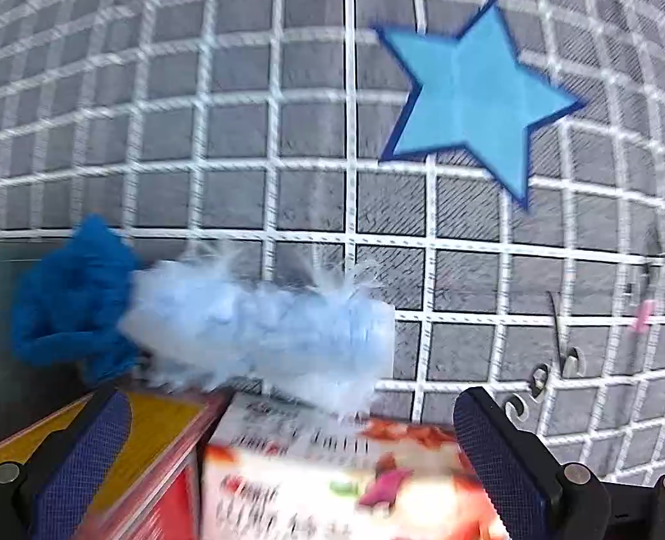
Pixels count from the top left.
**Question:** I need to know if the grey checked tablecloth seen at (288, 95) is closer than 50 cm to the camera. Return JSON.
**Answer:** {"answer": true}

**Question:** Who's closer to the camera, the red carton seen at (339, 505) or pixel (606, 347)? Return JSON.
**Answer:** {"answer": "red carton seen at (339, 505)"}

**Question:** depth check: the dark blue cloth seen at (70, 300) beyond pixel (275, 516)? Return JSON.
**Answer:** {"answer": true}

**Question:** How far is the red carton seen at (339, 505) to the dark blue cloth seen at (70, 300) (centimeters)? No need to be exact. Return JSON.
**Answer:** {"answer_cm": 18}

